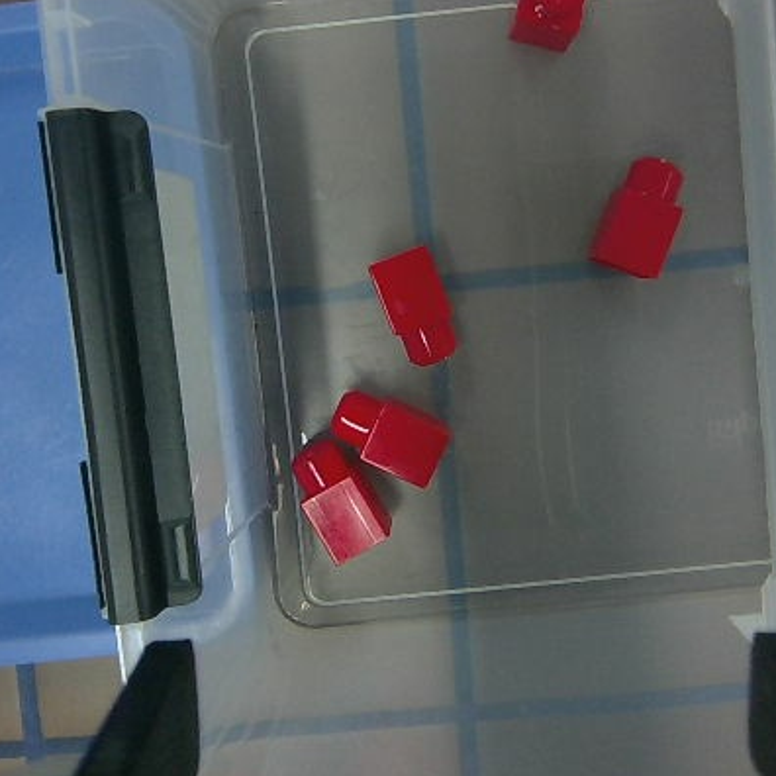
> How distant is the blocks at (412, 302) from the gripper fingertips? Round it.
about 29 centimeters
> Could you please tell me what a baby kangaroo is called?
A joey.
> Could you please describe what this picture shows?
Looking down from above, the picture shows several red block-like pieces with rounded ends scattered in a clear plastic bin with a dark latch on its left side, with dark gripper tips at the bottom edges.
